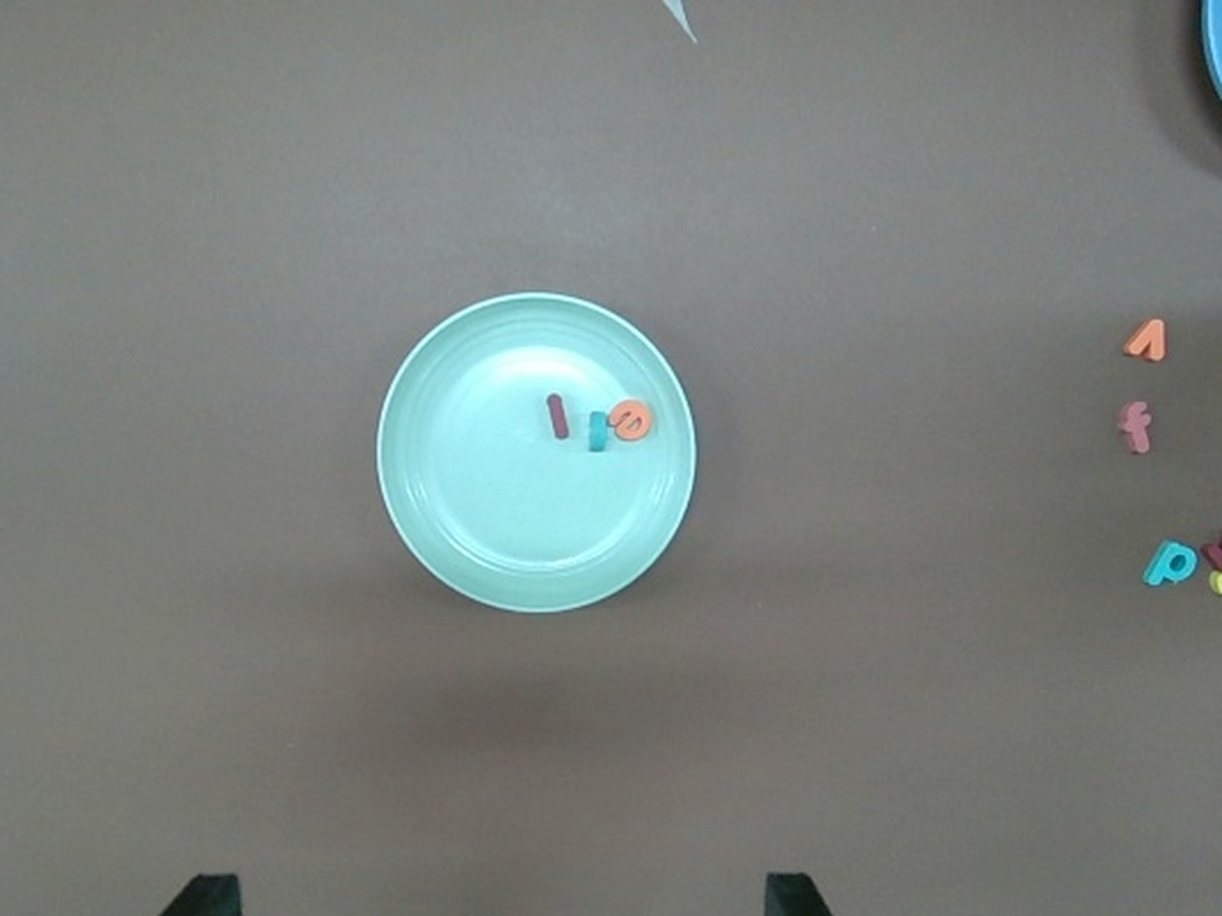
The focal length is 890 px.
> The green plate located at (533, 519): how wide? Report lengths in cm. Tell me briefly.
About 19.7 centimetres.
